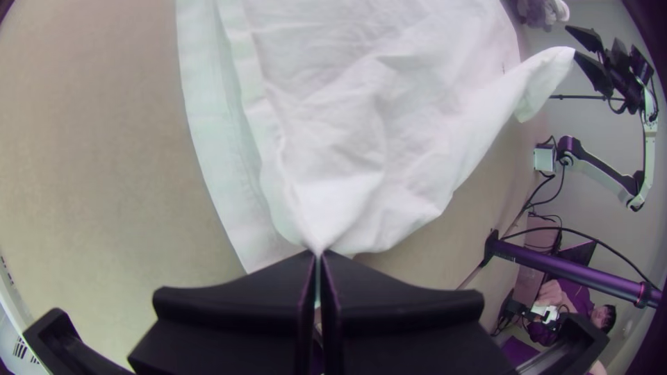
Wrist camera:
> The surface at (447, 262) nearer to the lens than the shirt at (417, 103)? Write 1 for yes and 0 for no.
0
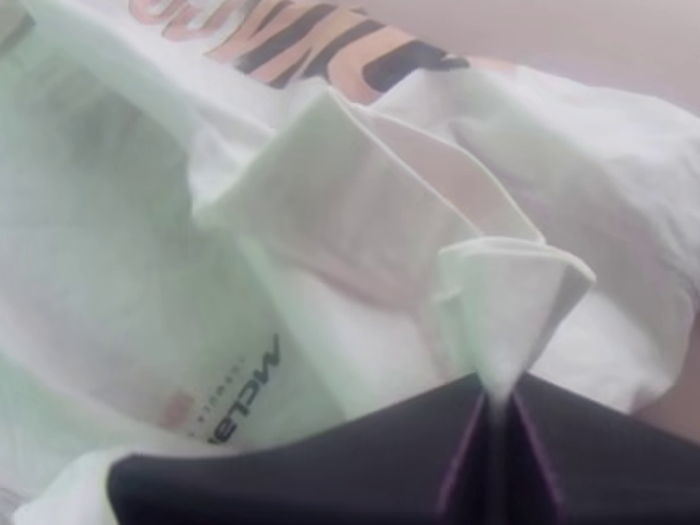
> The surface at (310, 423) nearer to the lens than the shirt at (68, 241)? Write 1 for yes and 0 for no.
1
